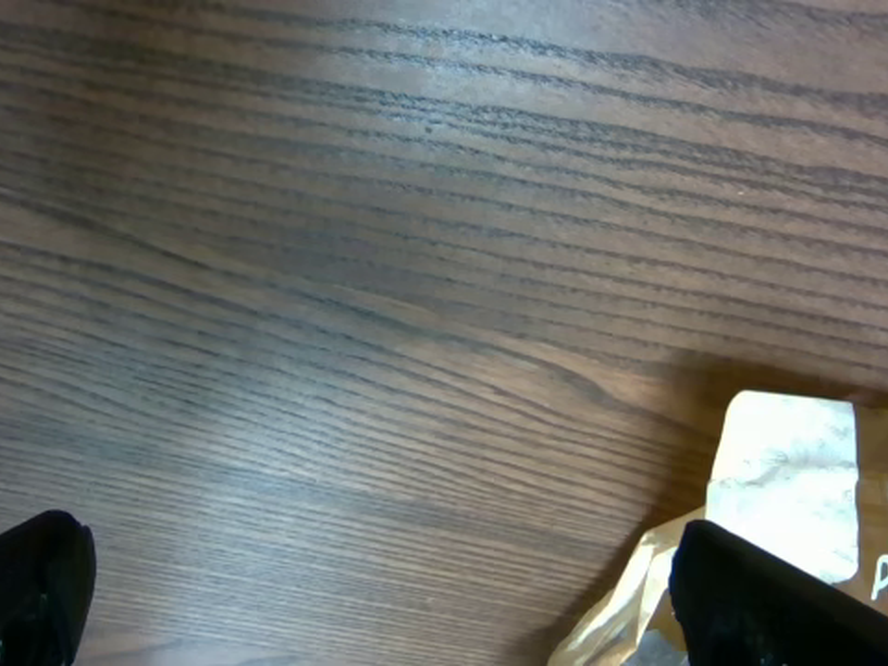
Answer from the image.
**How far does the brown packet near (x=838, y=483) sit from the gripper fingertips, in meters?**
0.165 m from the fingertips.

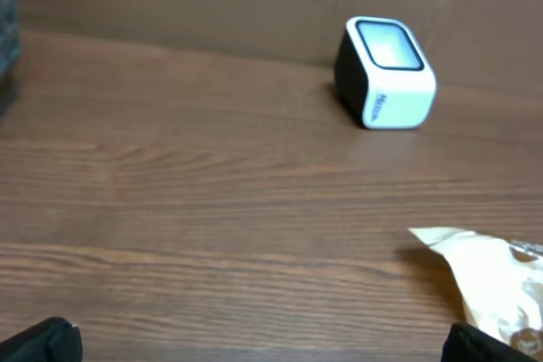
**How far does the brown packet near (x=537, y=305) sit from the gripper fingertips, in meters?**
0.222 m from the fingertips.

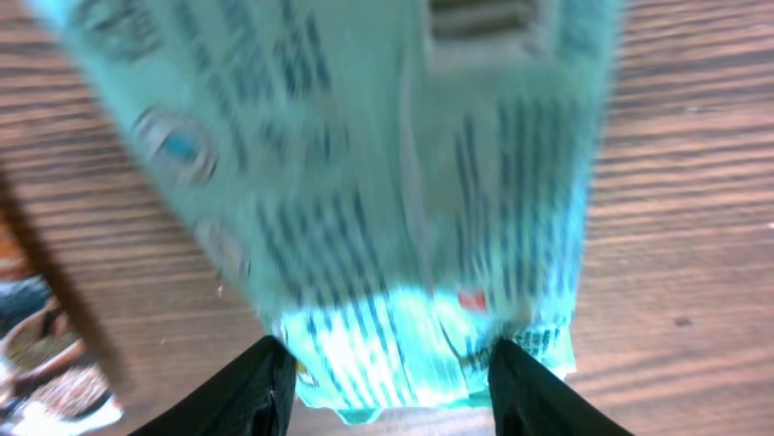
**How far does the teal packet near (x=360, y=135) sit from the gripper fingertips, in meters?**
0.054 m from the fingertips.

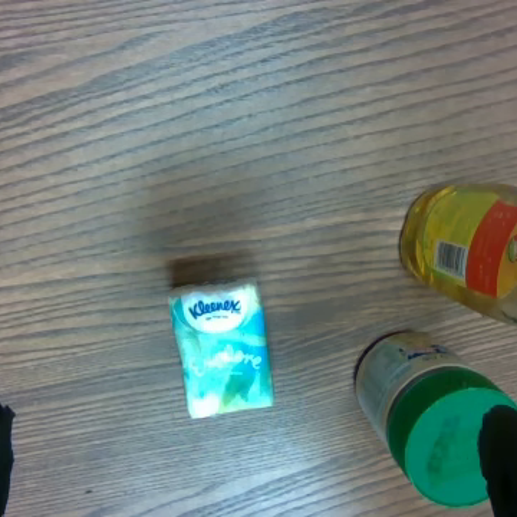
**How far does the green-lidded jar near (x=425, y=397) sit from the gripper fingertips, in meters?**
0.161 m from the fingertips.

